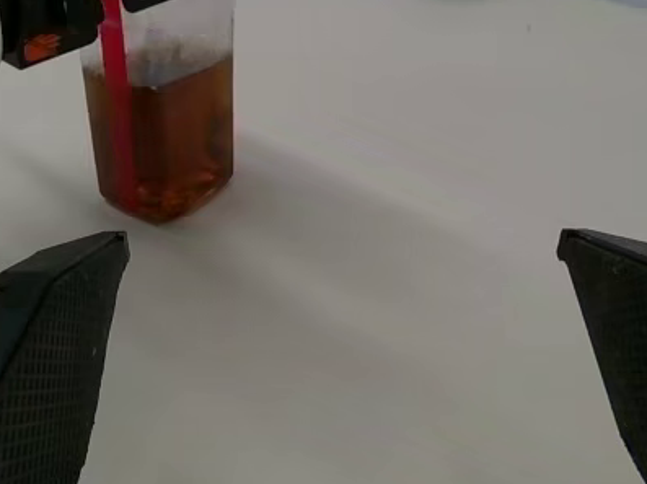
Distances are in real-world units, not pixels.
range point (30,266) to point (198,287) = 16.3 cm.
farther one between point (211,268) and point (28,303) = Point (211,268).
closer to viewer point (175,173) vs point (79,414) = Point (79,414).
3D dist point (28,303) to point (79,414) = 1.7 cm.
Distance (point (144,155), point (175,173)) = 1.6 cm.
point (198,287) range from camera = 24.1 cm.
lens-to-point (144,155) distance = 25.1 cm.
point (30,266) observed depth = 7.9 cm.
